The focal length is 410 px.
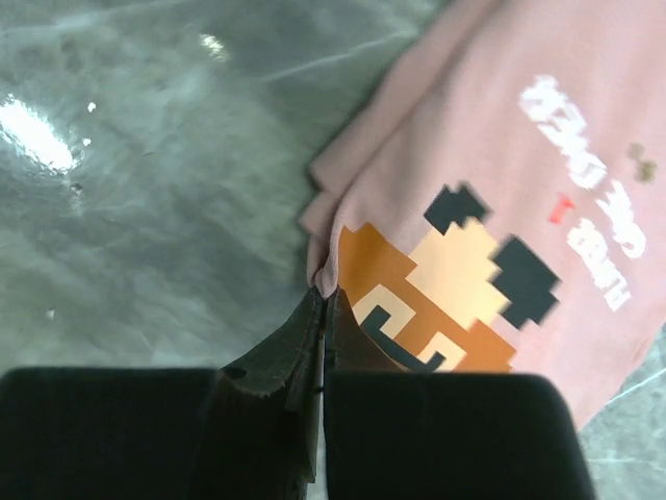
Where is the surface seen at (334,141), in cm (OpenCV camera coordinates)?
(-0.3, -4.0, 15.4)

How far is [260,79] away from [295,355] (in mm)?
98

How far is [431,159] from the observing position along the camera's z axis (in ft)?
0.501

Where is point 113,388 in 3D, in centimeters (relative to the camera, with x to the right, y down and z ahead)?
(-1.9, 1.1, 3.3)

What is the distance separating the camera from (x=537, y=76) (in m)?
0.158

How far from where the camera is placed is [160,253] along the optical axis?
0.476 feet

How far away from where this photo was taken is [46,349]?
0.463 ft

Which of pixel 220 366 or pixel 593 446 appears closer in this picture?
pixel 220 366

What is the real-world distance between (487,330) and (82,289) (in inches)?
6.28

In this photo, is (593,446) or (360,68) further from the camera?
(593,446)

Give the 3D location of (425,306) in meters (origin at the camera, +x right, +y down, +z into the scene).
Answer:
(0.034, 0.024, 0.165)

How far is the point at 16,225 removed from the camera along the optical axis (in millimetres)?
127

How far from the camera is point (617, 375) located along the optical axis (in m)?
0.241

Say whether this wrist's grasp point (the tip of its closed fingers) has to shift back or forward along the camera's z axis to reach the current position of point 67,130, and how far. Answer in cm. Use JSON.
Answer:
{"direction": "back", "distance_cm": 2.6}

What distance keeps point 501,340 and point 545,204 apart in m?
0.062

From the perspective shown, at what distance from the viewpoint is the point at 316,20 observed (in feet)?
0.458

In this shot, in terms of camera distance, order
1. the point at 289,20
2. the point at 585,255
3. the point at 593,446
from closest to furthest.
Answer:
the point at 289,20, the point at 585,255, the point at 593,446

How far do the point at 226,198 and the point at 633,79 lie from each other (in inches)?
6.85

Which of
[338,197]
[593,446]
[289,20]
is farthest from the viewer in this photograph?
[593,446]

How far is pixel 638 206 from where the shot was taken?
0.625ft

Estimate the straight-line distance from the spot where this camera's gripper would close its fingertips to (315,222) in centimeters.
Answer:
3.1

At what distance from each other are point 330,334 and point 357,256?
61mm

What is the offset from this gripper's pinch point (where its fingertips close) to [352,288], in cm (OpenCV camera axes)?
(0.9, -0.3, 0.7)

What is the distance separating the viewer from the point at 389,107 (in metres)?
0.154

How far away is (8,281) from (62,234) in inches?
0.89

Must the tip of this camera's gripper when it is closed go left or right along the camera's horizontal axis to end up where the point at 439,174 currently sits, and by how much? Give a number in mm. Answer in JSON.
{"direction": "right", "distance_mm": 43}

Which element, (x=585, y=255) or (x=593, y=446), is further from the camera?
(x=593, y=446)
